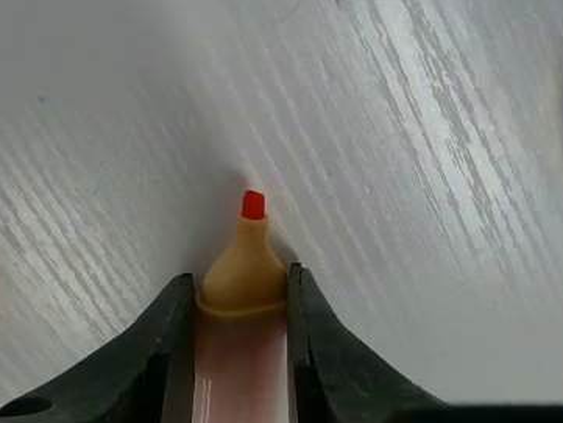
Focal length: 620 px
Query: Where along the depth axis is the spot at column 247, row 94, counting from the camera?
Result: Roughly 134 mm from the viewpoint.
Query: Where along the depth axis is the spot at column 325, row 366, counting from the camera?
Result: Roughly 87 mm from the viewpoint.
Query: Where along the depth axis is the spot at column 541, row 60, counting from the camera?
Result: Roughly 137 mm from the viewpoint.
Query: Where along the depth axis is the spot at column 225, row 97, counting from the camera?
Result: Roughly 134 mm from the viewpoint.
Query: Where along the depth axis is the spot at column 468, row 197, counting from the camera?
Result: Roughly 148 mm from the viewpoint.
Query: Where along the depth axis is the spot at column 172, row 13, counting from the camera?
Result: Roughly 127 mm from the viewpoint.
